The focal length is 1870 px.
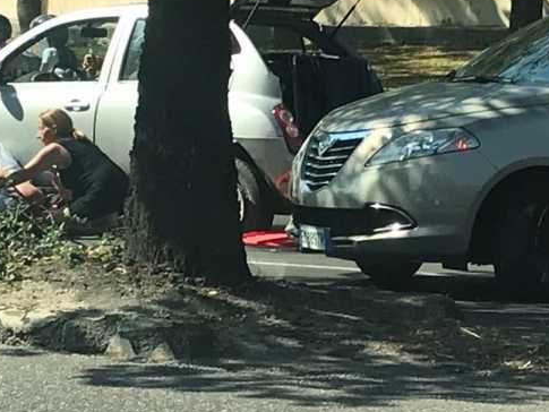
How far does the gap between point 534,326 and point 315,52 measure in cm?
436

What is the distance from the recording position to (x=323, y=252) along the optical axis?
10.8 metres

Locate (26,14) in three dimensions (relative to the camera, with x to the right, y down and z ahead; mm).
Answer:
(-3572, -2767, 27027)

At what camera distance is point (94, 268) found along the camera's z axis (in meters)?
10.0

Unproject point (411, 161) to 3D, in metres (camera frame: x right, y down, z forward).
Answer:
(0.76, -0.25, 10.37)

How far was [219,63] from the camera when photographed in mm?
9702

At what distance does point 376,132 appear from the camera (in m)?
10.6

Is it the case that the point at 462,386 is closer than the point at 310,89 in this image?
Yes

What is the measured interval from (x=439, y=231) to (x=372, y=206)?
0.42 m

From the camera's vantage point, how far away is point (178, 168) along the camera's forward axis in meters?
9.68

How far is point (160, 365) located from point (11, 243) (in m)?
1.93

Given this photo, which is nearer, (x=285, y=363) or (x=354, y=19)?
(x=285, y=363)

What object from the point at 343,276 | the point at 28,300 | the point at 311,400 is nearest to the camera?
the point at 311,400

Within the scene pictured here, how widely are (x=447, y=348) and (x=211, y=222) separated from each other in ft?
4.84

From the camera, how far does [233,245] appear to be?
9781mm

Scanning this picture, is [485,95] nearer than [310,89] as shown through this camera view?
Yes

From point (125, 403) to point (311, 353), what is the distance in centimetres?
131

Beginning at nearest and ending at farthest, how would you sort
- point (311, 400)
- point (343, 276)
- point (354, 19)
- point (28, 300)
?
point (311, 400) < point (28, 300) < point (343, 276) < point (354, 19)

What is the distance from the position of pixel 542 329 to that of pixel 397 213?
119cm

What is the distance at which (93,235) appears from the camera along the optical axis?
12.1 metres

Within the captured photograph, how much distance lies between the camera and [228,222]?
32.0 ft

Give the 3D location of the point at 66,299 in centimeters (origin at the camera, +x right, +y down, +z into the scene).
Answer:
(-106, 48, 959)

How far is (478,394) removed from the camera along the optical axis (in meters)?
8.27
